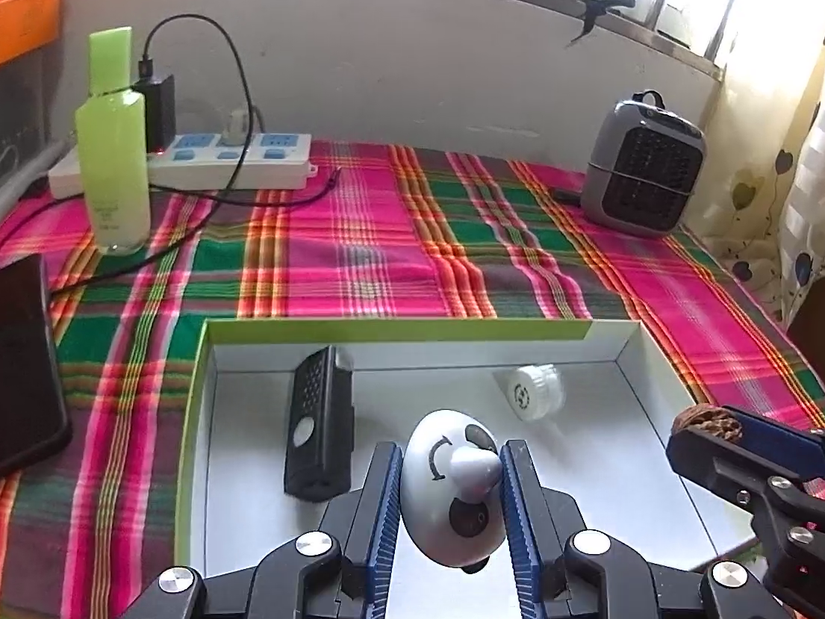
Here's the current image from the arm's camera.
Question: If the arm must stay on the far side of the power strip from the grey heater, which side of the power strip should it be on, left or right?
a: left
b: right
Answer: a: left

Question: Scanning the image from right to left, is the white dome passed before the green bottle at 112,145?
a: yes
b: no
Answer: a: yes

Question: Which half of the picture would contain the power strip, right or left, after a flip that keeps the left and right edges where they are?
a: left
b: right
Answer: a: left

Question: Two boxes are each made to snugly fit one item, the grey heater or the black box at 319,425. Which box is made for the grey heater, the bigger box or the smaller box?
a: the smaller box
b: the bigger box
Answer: b: the bigger box

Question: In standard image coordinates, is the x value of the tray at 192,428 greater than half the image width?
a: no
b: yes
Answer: a: no

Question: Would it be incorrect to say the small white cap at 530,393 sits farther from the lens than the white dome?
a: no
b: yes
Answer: a: no

